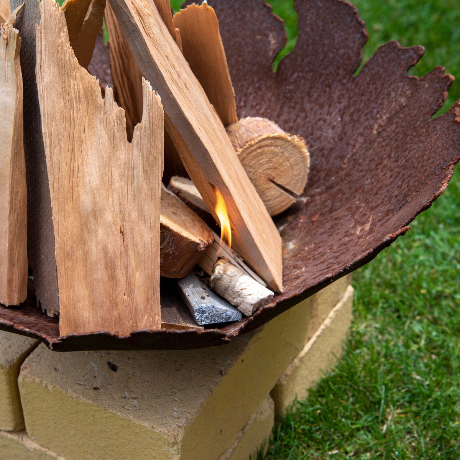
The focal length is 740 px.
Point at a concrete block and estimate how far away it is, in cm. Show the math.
Position in the image: (315, 356)
Endpoints: (276, 413), (352, 288)
Apparent size = √((352 - 276)² + (413 - 288)²) = 146 px
Real size ≈ 23.6 cm
Distance = focal length × real size / apparent size = 740 × 23.6 / 146 = 119.6 cm
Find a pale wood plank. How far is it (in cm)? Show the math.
Position in the image: (207, 57)
Endpoints: (189, 5), (230, 123)
Apparent size = √((230 - 189)² + (123 - 5)²) = 125 px
Real size ≈ 16.1 cm
Distance = focal length × real size / apparent size = 740 × 16.1 / 125 = 95.3 cm
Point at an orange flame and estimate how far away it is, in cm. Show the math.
Position in the image: (223, 219)
Endpoints: (216, 188), (229, 245)
Apparent size = √((229 - 216)² + (245 - 188)²) = 58 px
Real size ≈ 7.2 cm
Distance = focal length × real size / apparent size = 740 × 7.2 / 58 = 91.9 cm
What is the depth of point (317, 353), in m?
1.194
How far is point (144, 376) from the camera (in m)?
0.910
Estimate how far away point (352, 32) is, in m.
1.115
